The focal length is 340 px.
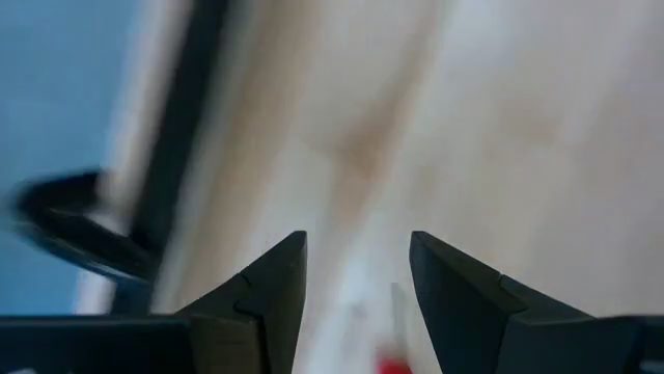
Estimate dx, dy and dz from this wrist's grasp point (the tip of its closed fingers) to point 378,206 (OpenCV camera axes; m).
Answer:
(0.013, -0.010, 0.072)

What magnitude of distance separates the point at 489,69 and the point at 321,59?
0.085m

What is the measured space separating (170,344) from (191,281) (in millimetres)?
174

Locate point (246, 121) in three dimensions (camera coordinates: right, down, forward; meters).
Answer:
(-0.047, -0.037, 0.180)

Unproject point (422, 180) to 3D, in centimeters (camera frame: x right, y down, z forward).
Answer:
(4.7, -0.5, 18.0)

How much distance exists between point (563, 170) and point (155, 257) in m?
0.218

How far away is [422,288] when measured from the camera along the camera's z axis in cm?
9.4

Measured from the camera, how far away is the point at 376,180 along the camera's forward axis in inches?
7.11

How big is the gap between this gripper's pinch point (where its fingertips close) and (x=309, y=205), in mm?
77

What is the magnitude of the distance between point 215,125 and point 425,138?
0.112 m

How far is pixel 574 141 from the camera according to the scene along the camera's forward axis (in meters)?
0.172

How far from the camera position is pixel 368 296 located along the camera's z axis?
188mm

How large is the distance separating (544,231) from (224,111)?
0.183m

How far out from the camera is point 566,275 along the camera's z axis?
0.603 ft

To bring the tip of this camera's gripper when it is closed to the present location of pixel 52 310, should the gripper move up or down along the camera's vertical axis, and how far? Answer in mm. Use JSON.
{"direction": "down", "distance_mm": 59}

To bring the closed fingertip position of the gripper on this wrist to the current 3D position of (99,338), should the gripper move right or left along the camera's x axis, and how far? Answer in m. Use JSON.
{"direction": "left", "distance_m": 0.034}

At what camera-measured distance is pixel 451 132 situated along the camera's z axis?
175 millimetres

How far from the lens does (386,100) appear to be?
17.4 cm

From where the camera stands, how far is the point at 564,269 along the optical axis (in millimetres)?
183

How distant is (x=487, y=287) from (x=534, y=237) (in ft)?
0.447

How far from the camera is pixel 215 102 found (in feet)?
0.581

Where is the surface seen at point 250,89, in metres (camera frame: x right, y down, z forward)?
(-0.044, -0.053, 0.177)
